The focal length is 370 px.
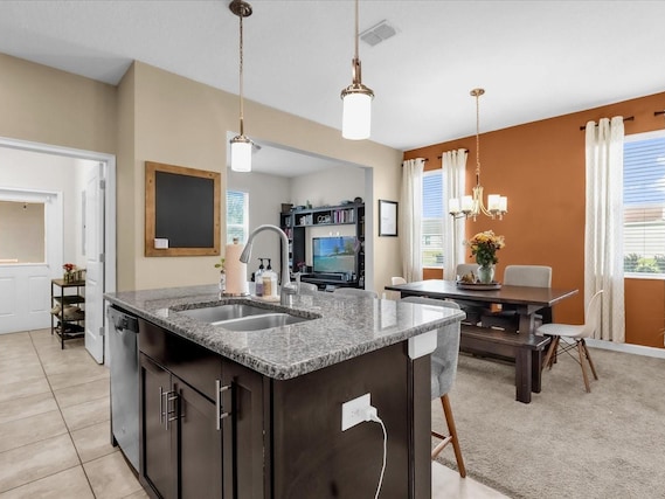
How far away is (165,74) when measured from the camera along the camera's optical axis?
135 inches

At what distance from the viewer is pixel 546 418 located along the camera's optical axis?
96.6 inches

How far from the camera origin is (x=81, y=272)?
4.85 m

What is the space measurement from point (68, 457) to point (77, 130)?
2.77m

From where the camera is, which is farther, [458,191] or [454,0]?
[458,191]

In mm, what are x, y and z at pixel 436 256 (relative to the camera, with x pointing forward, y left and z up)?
(5750, -1649, -111)

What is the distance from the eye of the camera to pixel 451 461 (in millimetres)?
2037

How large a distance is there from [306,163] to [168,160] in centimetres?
364

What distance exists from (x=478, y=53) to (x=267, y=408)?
10.8 ft

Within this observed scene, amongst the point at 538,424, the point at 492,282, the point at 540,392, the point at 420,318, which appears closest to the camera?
the point at 420,318

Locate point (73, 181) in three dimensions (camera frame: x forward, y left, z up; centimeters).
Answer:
(582, 399, 104)

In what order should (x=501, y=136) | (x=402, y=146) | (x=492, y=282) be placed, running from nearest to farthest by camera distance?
(x=492, y=282) < (x=501, y=136) < (x=402, y=146)

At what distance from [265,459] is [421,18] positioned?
9.47 ft

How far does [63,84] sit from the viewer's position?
11.2 ft

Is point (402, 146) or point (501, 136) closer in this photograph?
point (501, 136)

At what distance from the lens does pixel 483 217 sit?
17.0 ft

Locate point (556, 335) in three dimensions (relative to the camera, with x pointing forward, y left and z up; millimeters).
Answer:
(3160, -1975, -760)

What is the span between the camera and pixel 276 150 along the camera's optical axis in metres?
6.03

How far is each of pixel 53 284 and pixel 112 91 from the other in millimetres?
3137

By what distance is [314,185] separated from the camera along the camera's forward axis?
773cm

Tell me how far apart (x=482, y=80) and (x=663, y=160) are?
218 cm

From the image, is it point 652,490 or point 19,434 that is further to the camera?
point 19,434

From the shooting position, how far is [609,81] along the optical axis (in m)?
3.57
